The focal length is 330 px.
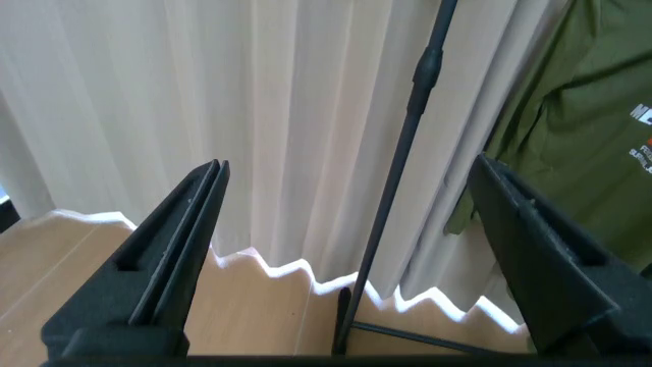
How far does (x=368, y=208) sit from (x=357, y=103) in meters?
0.321

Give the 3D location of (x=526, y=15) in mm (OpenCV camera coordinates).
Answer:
(349, -287, 564)

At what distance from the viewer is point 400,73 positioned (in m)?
0.691

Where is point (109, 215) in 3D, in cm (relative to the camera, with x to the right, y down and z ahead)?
(-76.9, 11.6, 119.9)

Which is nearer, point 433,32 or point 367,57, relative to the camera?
point 433,32

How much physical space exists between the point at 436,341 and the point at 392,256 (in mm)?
292

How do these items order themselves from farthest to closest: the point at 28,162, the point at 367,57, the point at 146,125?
the point at 28,162, the point at 146,125, the point at 367,57

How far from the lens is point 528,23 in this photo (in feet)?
1.863

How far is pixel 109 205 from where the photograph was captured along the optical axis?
1155mm

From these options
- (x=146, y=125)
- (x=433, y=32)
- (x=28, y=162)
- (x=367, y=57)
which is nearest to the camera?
(x=433, y=32)

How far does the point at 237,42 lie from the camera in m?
0.722

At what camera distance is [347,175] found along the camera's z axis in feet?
2.784

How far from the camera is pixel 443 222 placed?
0.856m

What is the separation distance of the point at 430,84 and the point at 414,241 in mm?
551

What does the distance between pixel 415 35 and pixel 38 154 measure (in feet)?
3.929

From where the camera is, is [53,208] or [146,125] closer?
[146,125]

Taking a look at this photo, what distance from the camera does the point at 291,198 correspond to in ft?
3.138

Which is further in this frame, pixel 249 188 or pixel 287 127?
pixel 249 188

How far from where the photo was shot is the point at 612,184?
47.2cm

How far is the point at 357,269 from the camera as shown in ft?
3.740

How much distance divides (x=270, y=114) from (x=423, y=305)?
790 mm

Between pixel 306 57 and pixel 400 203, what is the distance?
17.46 inches

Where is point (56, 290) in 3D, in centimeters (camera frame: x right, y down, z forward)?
(-83.4, 33.5, 103.9)
